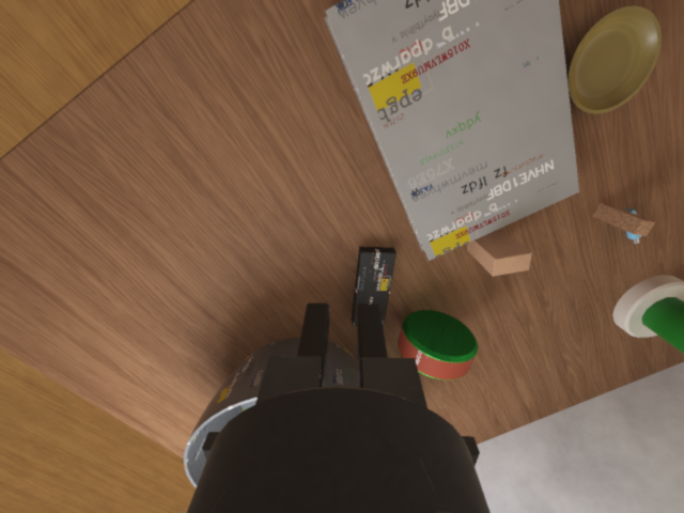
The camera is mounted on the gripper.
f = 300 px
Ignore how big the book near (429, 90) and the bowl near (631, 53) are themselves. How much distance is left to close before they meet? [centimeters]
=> 0.6 centimeters.
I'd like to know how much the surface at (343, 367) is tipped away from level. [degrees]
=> 74°.
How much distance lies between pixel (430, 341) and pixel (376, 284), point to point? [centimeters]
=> 8.3 centimeters.
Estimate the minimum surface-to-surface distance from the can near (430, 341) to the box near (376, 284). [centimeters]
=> 2.1 centimeters.
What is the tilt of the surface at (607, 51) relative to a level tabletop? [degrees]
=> 0°.
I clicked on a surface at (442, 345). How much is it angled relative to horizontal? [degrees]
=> 90°.
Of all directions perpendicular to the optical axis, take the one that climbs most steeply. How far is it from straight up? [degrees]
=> 62°.
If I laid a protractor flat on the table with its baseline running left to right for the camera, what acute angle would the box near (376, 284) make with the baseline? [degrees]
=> 86°.
